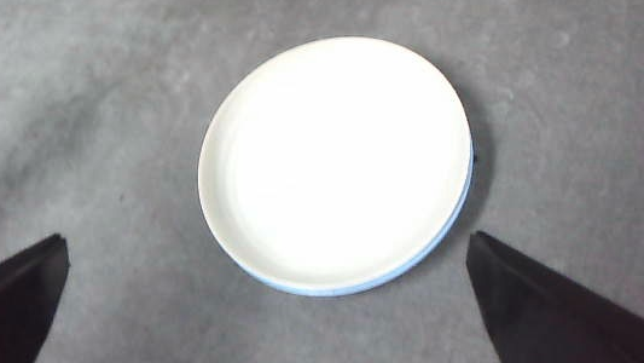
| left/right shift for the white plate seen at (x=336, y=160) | right by 0.054 m |
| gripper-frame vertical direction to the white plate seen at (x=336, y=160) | down |
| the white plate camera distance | 0.422 m |
